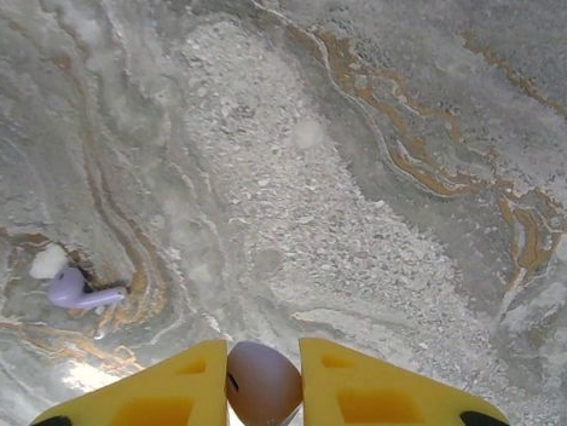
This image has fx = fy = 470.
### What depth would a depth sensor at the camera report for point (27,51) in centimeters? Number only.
20.1

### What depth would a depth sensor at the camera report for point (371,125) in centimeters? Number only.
18.7

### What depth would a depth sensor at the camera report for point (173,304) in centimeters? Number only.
20.2

